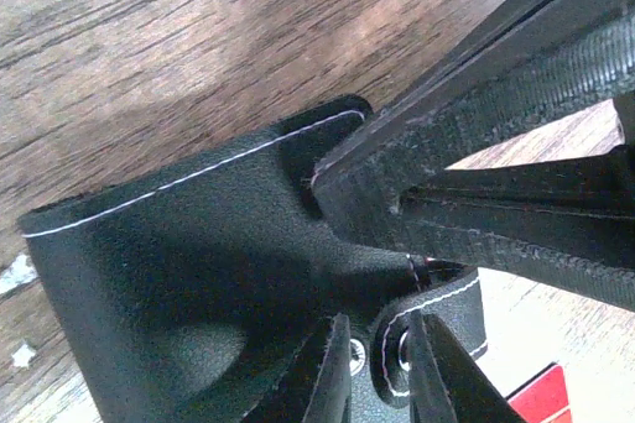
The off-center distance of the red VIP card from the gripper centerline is 5.5 cm right.
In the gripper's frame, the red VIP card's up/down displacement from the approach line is 7.0 cm down.
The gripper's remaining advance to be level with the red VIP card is 4.4 cm.
